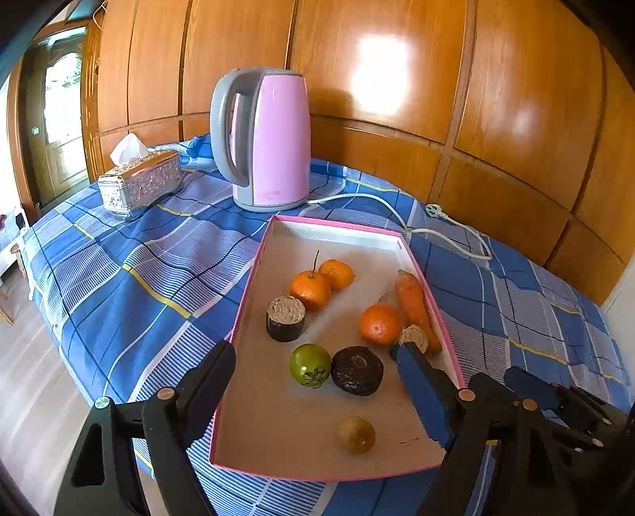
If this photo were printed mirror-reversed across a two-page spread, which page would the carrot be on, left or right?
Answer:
left
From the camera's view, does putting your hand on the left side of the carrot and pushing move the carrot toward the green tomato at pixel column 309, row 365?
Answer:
no
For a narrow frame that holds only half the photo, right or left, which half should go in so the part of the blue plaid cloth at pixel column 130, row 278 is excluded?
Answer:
right
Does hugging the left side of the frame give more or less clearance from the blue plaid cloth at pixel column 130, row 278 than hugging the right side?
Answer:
less
